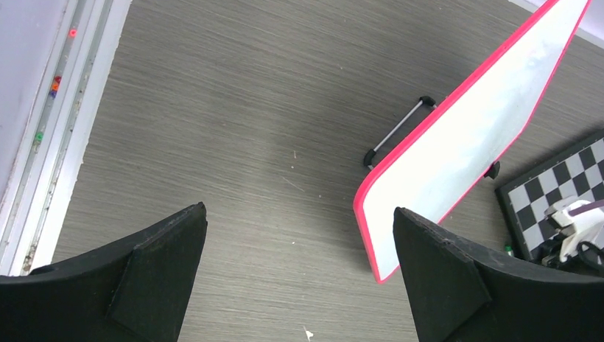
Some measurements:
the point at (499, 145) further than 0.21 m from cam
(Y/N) Y
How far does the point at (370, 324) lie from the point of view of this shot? approx. 0.457 m
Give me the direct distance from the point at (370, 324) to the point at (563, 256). approx. 0.273 m
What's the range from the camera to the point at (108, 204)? approx. 0.371 m
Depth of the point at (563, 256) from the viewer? approx. 0.413 m
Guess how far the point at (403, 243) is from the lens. approx. 0.133 m
